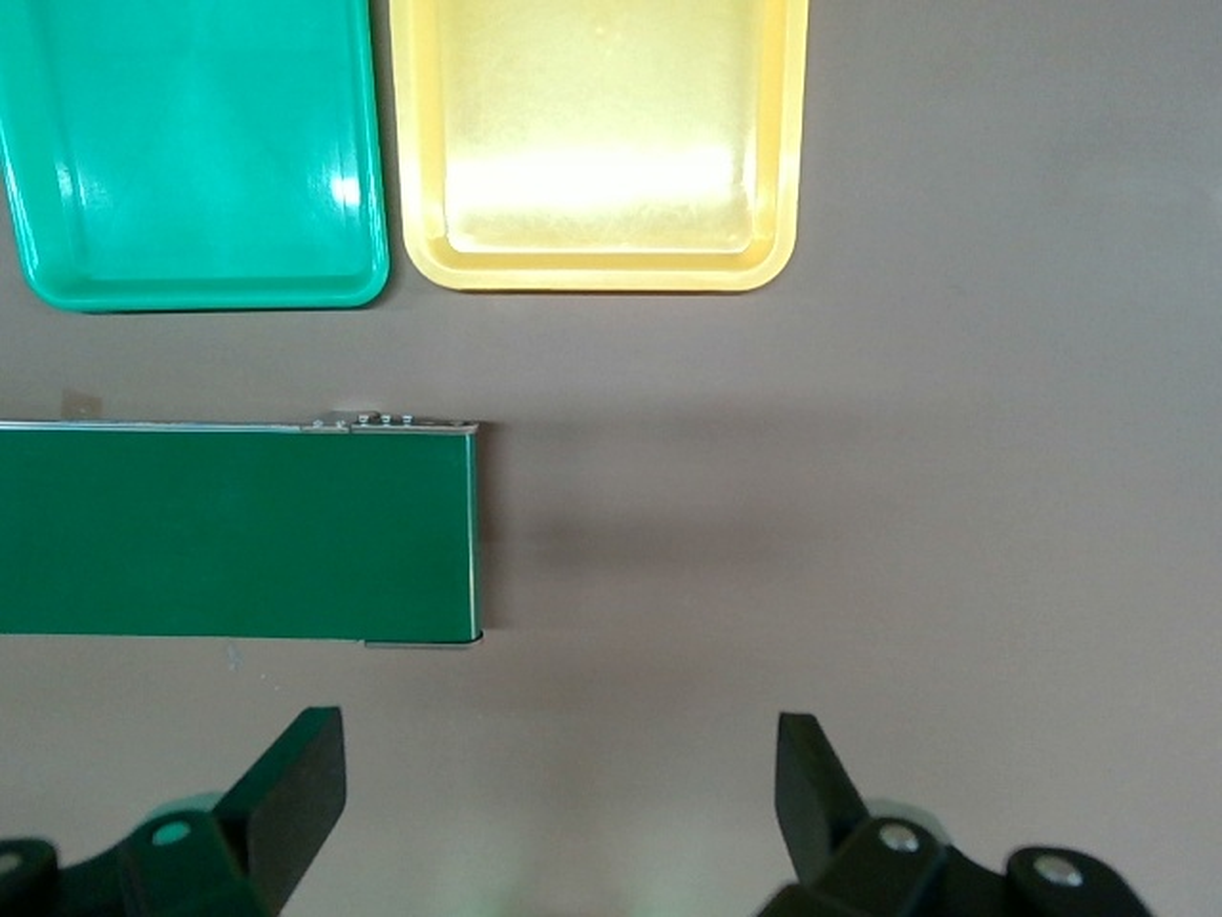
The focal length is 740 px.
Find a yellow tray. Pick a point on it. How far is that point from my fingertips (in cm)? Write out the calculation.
Where the fingertips would meet: pixel (567, 730), depth ≈ 16.4 cm
Yellow tray: pixel (596, 144), depth ≈ 50.9 cm
Forward = object depth − fingertip depth = 50.9 − 16.4 = 34.5 cm
Right of the fingertips ≈ -0.2 cm
Down from the fingertips ≈ -27.9 cm
Straight-line distance = √(forward² + right² + down²) = √(34.5² + (-0.2)² + (-27.9)²) = 44.4 cm
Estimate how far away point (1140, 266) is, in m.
0.527
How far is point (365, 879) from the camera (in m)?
0.646
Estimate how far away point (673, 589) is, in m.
0.583
